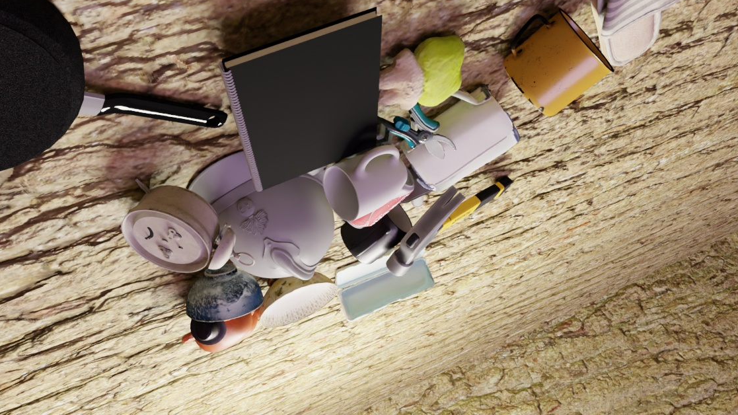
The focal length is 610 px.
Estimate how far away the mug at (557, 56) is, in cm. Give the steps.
Edge pixels: (524, 23), (580, 95)
Real size ≈ 11.2 cm
Apparent size = √((580 - 524)² + (95 - 23)²) = 91 px
Distance = focal length · real size / apparent size = 610 · 11.2 / 91 = 75.1 cm
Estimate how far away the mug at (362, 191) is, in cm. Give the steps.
Edge pixels: (330, 206), (407, 168)
Real size ≈ 10.3 cm
Apparent size = √((407 - 330)² + (206 - 168)²) = 86 px
Distance = focal length · real size / apparent size = 610 · 10.3 / 86 = 73.1 cm
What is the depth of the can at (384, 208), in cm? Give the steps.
Edge pixels: (356, 228), (412, 179)
Real size ≈ 10.7 cm
Apparent size = √((412 - 356)² + (228 - 179)²) = 74 px
Distance = focal length · real size / apparent size = 610 · 10.7 / 74 = 88.2 cm
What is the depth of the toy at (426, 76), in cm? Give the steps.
Edge pixels: (380, 72), (461, 72)
Real size ≈ 9.2 cm
Apparent size = 461 - 380 = 81 px
Distance = focal length · real size / apparent size = 610 · 9.2 / 81 = 69.3 cm
